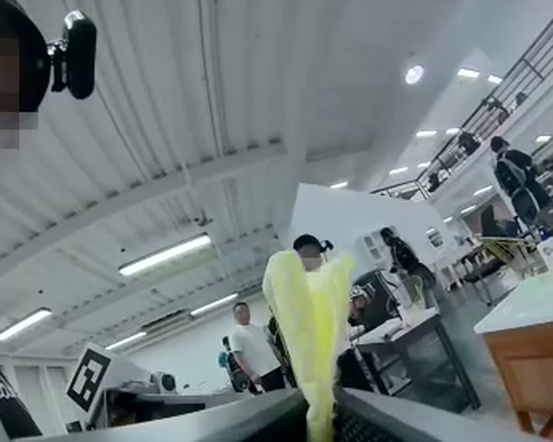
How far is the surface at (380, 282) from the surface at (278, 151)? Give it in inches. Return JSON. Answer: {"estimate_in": 83.8}
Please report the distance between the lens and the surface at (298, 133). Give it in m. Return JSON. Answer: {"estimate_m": 2.438}
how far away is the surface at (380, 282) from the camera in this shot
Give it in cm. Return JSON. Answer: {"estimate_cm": 299.5}
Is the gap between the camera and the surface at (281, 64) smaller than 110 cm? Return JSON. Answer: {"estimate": false}
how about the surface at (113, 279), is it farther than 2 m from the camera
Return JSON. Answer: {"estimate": true}
